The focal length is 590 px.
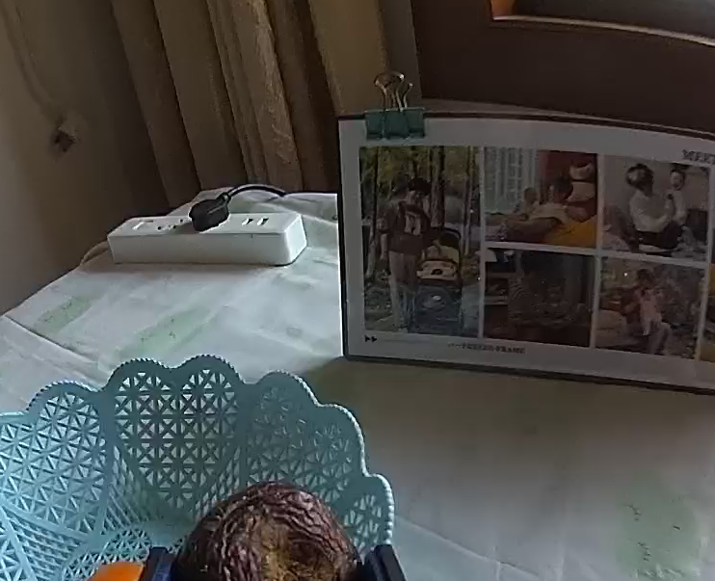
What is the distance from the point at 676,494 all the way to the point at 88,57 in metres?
0.866

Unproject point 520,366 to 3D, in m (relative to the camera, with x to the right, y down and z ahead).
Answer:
(0.094, 0.040, 0.328)

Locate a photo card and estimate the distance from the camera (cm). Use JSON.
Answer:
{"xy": [584, 256], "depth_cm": 30.7}

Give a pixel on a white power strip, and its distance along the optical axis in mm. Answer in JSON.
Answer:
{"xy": [208, 238], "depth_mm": 490}

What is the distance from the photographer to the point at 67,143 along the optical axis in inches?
30.29

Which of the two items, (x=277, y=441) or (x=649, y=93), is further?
(x=649, y=93)

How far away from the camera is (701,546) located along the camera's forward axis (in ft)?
0.697

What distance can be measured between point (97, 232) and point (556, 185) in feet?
2.373

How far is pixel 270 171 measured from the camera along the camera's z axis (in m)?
0.769

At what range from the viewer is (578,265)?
1.014 ft

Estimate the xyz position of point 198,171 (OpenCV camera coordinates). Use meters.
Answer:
(-0.229, -0.182, 0.851)

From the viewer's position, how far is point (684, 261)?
11.49 inches

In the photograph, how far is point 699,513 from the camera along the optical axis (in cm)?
22.9

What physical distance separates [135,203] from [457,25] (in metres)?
0.542

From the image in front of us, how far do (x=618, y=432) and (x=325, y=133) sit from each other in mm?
600

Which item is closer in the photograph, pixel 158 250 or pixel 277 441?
pixel 277 441

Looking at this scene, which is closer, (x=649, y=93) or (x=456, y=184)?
(x=456, y=184)

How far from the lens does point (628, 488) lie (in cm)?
24.8

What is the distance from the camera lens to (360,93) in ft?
2.431
